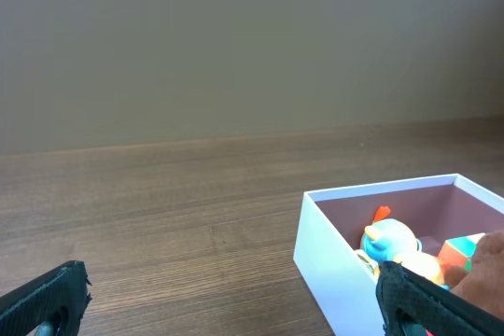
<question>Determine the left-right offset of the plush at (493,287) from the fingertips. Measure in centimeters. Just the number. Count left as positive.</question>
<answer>-18</answer>
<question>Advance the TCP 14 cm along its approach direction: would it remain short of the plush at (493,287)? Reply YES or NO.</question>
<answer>NO</answer>
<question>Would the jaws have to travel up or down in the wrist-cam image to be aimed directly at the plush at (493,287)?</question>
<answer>down</answer>
